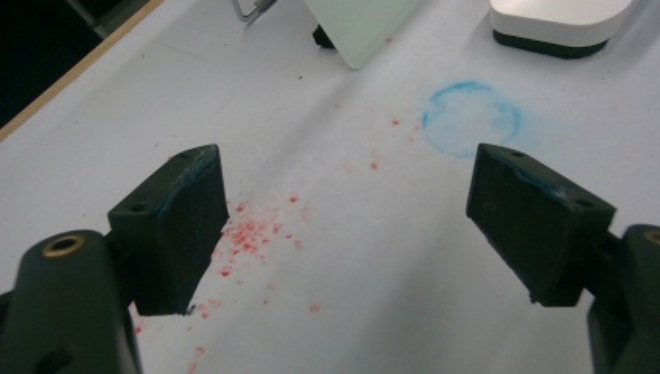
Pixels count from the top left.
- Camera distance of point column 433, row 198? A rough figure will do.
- Looks like 0.15 m.
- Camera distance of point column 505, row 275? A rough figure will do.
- Looks like 0.13 m.
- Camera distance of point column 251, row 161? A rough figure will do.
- Looks like 0.20 m.
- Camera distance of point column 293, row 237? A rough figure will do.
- Looks like 0.17 m.
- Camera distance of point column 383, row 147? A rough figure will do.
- Looks like 0.18 m.
